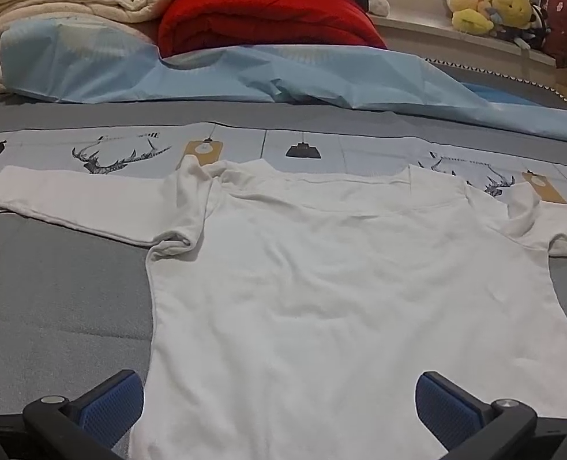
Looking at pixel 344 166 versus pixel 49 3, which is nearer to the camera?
pixel 344 166

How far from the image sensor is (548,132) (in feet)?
3.068

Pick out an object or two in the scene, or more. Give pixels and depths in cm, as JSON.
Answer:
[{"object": "light blue sheet", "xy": [293, 76], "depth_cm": 93.1}, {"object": "red quilt", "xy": [258, 19], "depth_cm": 93.3}, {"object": "white long-sleeved shirt", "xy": [350, 301], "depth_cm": 42.0}]

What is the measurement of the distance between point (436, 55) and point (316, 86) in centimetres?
77.5

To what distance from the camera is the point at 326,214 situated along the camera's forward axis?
1.809 feet

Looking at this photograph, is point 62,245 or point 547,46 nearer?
point 62,245

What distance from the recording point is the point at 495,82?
1.316 m

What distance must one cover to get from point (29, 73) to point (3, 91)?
170 mm

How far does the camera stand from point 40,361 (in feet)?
1.099

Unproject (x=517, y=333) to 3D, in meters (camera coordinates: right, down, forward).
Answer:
(0.244, 0.103, 0.389)

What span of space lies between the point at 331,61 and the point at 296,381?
0.807 m

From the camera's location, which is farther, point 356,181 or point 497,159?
point 497,159

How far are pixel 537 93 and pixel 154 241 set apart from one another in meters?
1.439

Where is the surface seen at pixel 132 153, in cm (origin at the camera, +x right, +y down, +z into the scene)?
(-25.6, -13.5, 69.6)

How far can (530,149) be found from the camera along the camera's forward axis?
2.779 feet

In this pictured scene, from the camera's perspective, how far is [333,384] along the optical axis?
0.337m

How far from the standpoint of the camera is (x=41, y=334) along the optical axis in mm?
363

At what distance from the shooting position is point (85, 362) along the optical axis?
0.342 m
